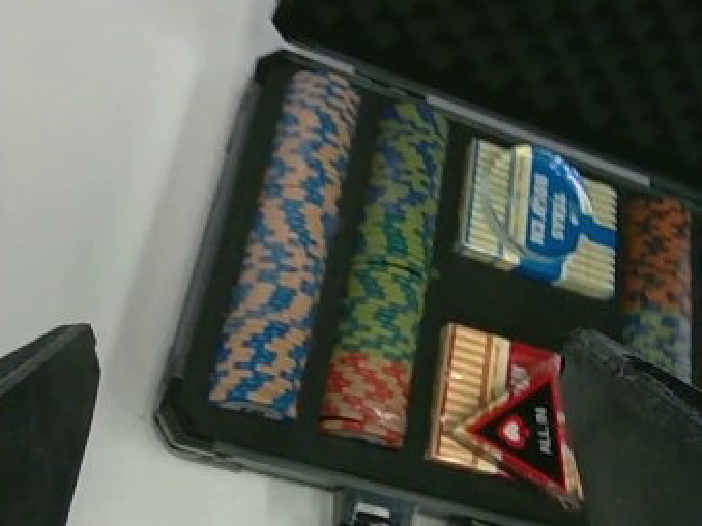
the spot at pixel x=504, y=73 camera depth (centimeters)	43.9
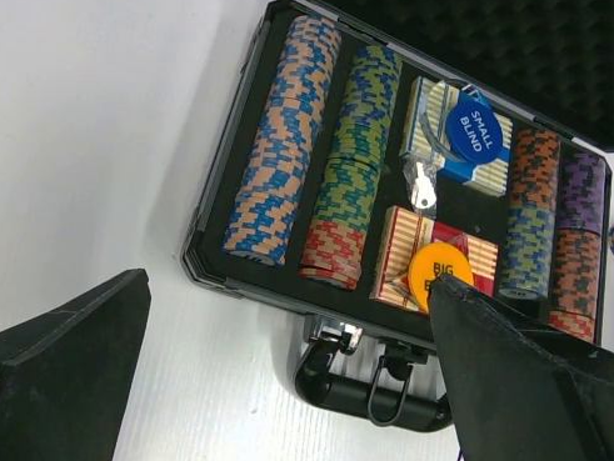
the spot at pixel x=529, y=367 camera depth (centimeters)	8.9
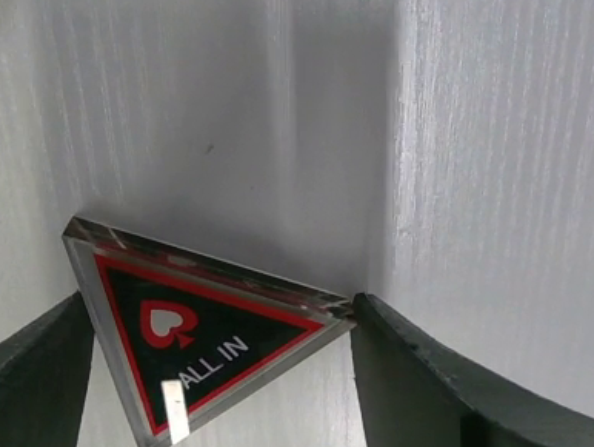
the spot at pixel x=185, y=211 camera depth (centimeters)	13.6
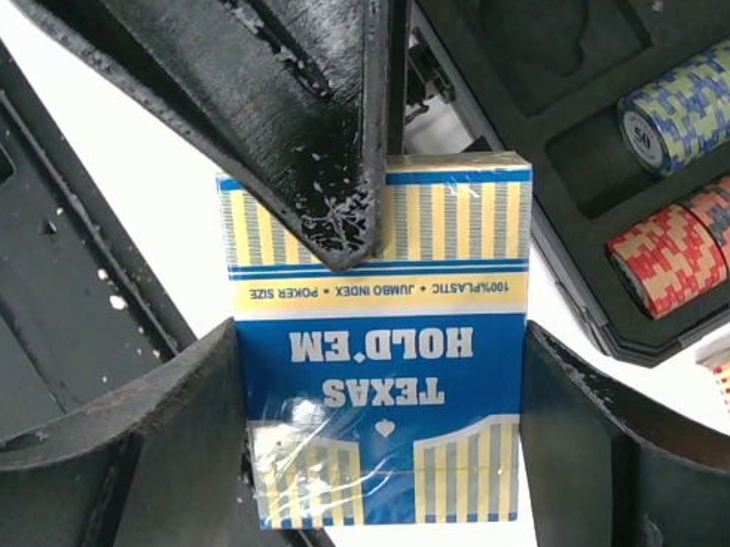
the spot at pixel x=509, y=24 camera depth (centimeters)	27.0
